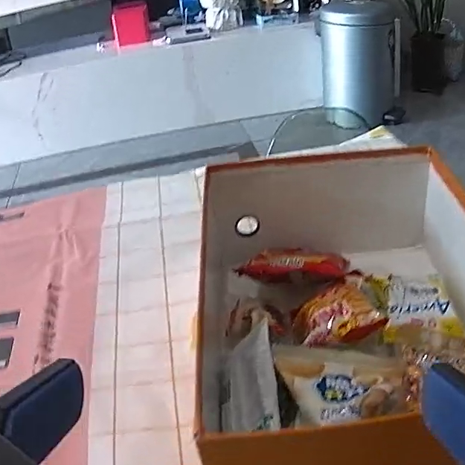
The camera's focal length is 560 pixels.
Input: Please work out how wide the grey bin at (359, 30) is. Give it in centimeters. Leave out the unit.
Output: 25.3
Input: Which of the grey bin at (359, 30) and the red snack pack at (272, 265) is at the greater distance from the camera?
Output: grey bin
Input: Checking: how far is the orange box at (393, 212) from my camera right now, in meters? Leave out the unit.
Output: 0.539
